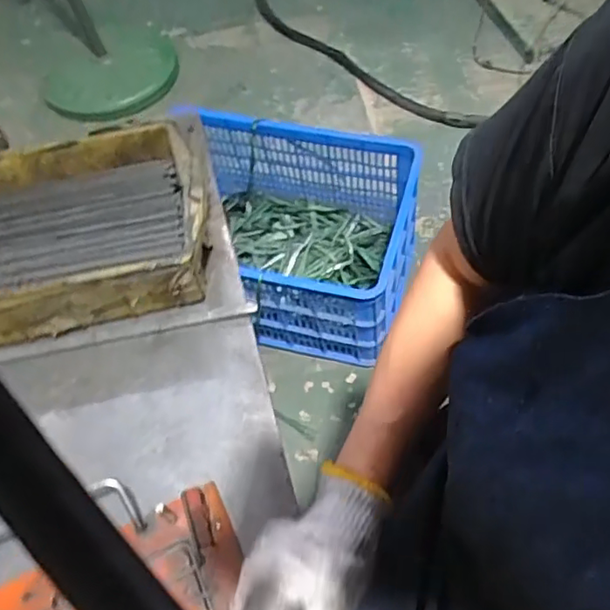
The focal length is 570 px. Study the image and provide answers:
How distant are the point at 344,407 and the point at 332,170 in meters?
0.529

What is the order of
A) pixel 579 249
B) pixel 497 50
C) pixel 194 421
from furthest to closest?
pixel 497 50 → pixel 194 421 → pixel 579 249

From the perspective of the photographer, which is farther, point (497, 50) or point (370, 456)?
point (497, 50)

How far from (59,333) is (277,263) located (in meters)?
0.787

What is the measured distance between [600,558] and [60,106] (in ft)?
6.287

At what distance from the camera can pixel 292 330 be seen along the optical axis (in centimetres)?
121.2

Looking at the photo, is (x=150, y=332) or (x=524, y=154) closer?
(x=524, y=154)

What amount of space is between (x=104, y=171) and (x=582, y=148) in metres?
0.498

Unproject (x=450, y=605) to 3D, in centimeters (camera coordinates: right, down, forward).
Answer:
(11.8, 24.2, 45.0)

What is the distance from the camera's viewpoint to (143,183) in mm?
608

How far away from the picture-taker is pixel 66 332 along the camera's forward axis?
548mm

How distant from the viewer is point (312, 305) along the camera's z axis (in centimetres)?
110.9

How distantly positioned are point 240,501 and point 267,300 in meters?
0.724

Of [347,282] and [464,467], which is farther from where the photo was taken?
[347,282]

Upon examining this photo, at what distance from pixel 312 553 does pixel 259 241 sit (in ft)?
3.404

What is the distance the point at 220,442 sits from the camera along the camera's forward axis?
48.9 cm

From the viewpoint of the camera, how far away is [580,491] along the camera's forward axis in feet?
0.784

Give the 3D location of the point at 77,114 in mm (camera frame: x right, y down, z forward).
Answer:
(-660, -559, 1782)

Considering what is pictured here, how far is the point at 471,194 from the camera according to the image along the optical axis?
34.2 cm

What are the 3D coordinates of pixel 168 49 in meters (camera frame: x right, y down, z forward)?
(-0.448, -0.860, 2.003)

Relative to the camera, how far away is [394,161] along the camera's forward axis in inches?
48.07

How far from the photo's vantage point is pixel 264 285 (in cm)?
108.9

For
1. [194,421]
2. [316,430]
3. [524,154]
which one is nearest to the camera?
[524,154]
